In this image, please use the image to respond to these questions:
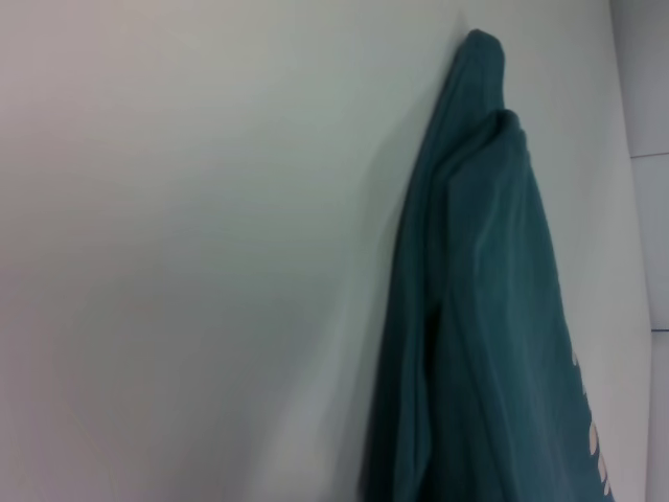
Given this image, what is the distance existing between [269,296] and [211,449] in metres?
0.038

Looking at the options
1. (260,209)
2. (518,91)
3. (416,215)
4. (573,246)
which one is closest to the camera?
(260,209)

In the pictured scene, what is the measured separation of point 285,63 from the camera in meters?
0.165

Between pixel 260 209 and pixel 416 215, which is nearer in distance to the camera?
pixel 260 209

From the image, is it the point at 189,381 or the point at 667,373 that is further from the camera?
the point at 667,373

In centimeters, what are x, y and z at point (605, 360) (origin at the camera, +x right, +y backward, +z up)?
(27.5, -63.4, -10.4)

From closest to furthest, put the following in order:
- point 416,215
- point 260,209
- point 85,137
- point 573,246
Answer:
1. point 85,137
2. point 260,209
3. point 416,215
4. point 573,246

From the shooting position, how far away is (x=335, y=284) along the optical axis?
7.10 inches

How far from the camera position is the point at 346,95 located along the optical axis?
0.193 m

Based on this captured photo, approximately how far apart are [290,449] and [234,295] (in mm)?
43

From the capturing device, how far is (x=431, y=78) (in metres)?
0.256

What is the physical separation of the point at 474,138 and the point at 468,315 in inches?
3.58

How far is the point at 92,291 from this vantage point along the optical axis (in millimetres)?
108

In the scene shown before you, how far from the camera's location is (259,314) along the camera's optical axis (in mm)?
149

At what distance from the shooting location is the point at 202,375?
0.131 meters

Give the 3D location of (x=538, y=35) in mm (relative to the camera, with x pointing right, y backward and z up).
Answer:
(144, -439, 151)

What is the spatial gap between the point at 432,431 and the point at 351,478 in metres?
0.033

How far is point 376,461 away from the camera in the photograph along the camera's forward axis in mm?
194

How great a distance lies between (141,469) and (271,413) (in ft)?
0.133

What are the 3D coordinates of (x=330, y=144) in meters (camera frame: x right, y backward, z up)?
(0.001, -0.183, 0.032)

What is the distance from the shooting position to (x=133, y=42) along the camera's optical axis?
120mm

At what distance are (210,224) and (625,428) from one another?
756 millimetres

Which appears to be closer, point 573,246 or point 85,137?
point 85,137
